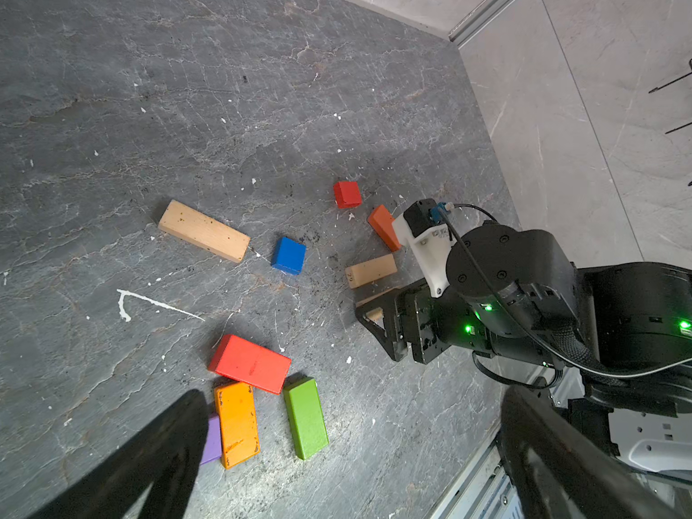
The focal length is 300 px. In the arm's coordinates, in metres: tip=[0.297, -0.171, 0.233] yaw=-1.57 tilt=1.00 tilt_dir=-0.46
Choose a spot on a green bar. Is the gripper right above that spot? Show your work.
Green bar: pixel (300, 393)
Where the gripper would land: (207, 382)
Error right in the image ≈ 0.083 m
Error up in the image ≈ -0.011 m
Image right, in the arm's axes = (cos(yaw), sin(yaw)) = (cos(-1.57), sin(-1.57)) = (0.001, -1.000)
Image up, in the arm's axes = (-sin(yaw), cos(yaw)) = (1.000, 0.001)
Move = error right × image right + error up × image up = 0.083 × (0.001, -1.000) + (-0.011) × (1.000, 0.001) = (-0.011, -0.083) m
New position = tip + move = (0.297, -0.171) + (-0.011, -0.083) = (0.286, -0.254) m
Length of the move = √((-0.011)² + (-0.083)²) = 0.084 m
Lined up (within 0.02 m)? 0.084 ≥ 0.02, so no
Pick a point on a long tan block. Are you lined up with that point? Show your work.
Long tan block: pixel (183, 223)
Where the gripper would land: (207, 382)
Error right in the image ≈ -0.044 m
Error up in the image ≈ 0.123 m
Image right, in the arm's axes = (cos(yaw), sin(yaw)) = (cos(-1.57), sin(-1.57)) = (0.001, -1.000)
Image up, in the arm's axes = (-sin(yaw), cos(yaw)) = (1.000, 0.001)
Move = error right × image right + error up × image up = -0.044 × (0.001, -1.000) + 0.123 × (1.000, 0.001) = (0.123, 0.044) m
New position = tip + move = (0.297, -0.171) + (0.123, 0.044) = (0.420, -0.127) m
Length of the move = √(0.123² + 0.044²) = 0.131 m
Lined up (within 0.02 m)? 0.131 ≥ 0.02, so no
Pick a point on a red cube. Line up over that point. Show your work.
Red cube: pixel (348, 198)
Where the gripper would land: (207, 382)
Error right in the image ≈ 0.132 m
Error up in the image ≈ 0.200 m
Image right, in the arm's axes = (cos(yaw), sin(yaw)) = (cos(-1.57), sin(-1.57)) = (0.001, -1.000)
Image up, in the arm's axes = (-sin(yaw), cos(yaw)) = (1.000, 0.001)
Move = error right × image right + error up × image up = 0.132 × (0.001, -1.000) + 0.200 × (1.000, 0.001) = (0.200, -0.132) m
New position = tip + move = (0.297, -0.171) + (0.200, -0.132) = (0.497, -0.303) m
Length of the move = √(0.200² + (-0.132)²) = 0.240 m
Already lined up (within 0.02 m)? 0.240 ≥ 0.02, so no
